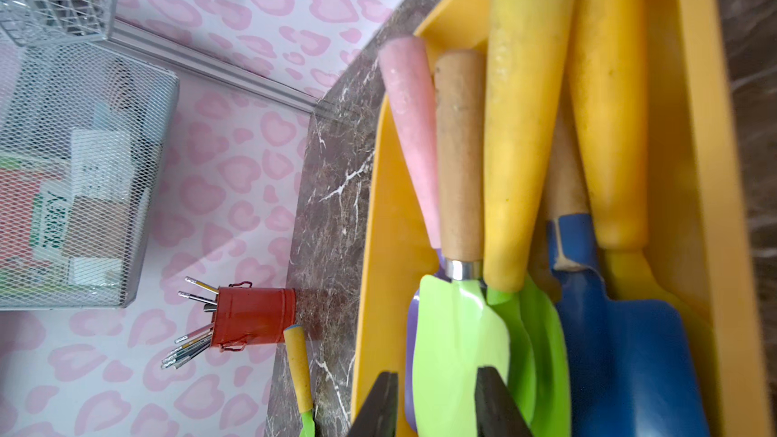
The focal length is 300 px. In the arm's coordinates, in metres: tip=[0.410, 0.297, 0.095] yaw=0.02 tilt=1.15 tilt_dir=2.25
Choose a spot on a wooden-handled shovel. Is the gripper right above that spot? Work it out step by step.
Wooden-handled shovel: at (460, 333)
Where the gripper would land: (514, 378)
Offset right in the image ≈ -0.028 m
Offset up in the image ≈ 0.016 m
Image right, in the arm's axes = (cos(yaw), sin(yaw)) = (cos(0.02), sin(0.02)) = (1.000, 0.020)
Image up, in the arm's axes = (-sin(yaw), cos(yaw)) = (-0.020, 1.000)
Move = offset right · image right + offset up · image up = -0.028 · (1.000, 0.020) + 0.016 · (-0.020, 1.000) = (-0.028, 0.015) m
Target = tip + move = (0.410, 0.297) + (-0.028, 0.015) = (0.382, 0.312) m
Length of the move = √((-0.028)² + 0.015²) = 0.032 m
Lined up (within 0.02 m)? 0.032 ≥ 0.02, so no
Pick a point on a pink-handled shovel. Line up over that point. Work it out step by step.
Pink-handled shovel: at (412, 131)
Where the gripper would land: (514, 378)
Offset right in the image ≈ -0.028 m
Offset up in the image ≈ 0.107 m
Image right, in the arm's axes = (cos(yaw), sin(yaw)) = (cos(0.02), sin(0.02)) = (1.000, 0.020)
Image up, in the arm's axes = (-sin(yaw), cos(yaw)) = (-0.020, 1.000)
Move = offset right · image right + offset up · image up = -0.028 · (1.000, 0.020) + 0.107 · (-0.020, 1.000) = (-0.030, 0.106) m
Target = tip + move = (0.410, 0.297) + (-0.030, 0.106) = (0.380, 0.403) m
Length of the move = √((-0.030)² + 0.106²) = 0.110 m
Lined up before moving (within 0.02 m)? 0.110 ≥ 0.02, so no
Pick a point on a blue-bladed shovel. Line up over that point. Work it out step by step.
Blue-bladed shovel: at (624, 366)
Where the gripper would land: (514, 378)
Offset right in the image ≈ 0.033 m
Offset up in the image ≈ 0.005 m
Image right, in the arm's axes = (cos(yaw), sin(yaw)) = (cos(0.02), sin(0.02)) = (1.000, 0.020)
Image up, in the arm's axes = (-sin(yaw), cos(yaw)) = (-0.020, 1.000)
Move = offset right · image right + offset up · image up = 0.033 · (1.000, 0.020) + 0.005 · (-0.020, 1.000) = (0.033, 0.006) m
Target = tip + move = (0.410, 0.297) + (0.033, 0.006) = (0.443, 0.303) m
Length of the move = √(0.033² + 0.006²) = 0.034 m
Lined up before moving (within 0.02 m)? 0.034 ≥ 0.02, so no
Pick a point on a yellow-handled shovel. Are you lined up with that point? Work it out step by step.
Yellow-handled shovel: at (525, 131)
Where the gripper would land: (514, 378)
Offset right in the image ≈ 0.035 m
Offset up in the image ≈ 0.074 m
Image right, in the arm's axes = (cos(yaw), sin(yaw)) = (cos(0.02), sin(0.02)) = (1.000, 0.020)
Image up, in the arm's axes = (-sin(yaw), cos(yaw)) = (-0.020, 1.000)
Move = offset right · image right + offset up · image up = 0.035 · (1.000, 0.020) + 0.074 · (-0.020, 1.000) = (0.034, 0.075) m
Target = tip + move = (0.410, 0.297) + (0.034, 0.075) = (0.444, 0.372) m
Length of the move = √(0.034² + 0.075²) = 0.082 m
Lined up (within 0.02 m)? 0.082 ≥ 0.02, so no
